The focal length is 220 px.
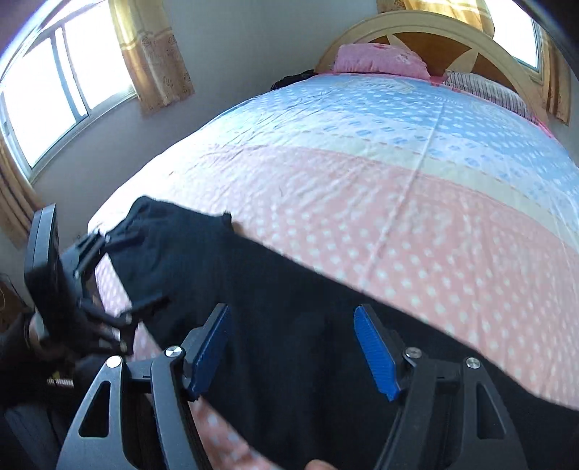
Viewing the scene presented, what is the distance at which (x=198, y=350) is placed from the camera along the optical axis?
0.251 feet

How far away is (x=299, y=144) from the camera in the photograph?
0.398 meters

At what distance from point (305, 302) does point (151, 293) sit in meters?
0.188

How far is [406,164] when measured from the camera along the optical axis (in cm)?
30.3

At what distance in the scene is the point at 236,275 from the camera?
21.4cm

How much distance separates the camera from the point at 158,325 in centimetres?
19.8

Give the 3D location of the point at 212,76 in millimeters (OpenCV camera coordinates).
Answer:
(-595, -1301, 1225)

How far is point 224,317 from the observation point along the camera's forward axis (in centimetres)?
10.8

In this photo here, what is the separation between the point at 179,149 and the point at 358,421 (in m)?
0.745

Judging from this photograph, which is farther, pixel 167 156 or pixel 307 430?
pixel 167 156

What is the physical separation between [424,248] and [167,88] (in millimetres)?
1484

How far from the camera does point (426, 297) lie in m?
0.167

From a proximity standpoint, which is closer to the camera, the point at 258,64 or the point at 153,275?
the point at 153,275

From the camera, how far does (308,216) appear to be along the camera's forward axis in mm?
271

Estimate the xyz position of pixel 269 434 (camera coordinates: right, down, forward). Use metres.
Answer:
(-0.016, 0.135, 0.121)

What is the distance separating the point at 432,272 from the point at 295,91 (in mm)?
936
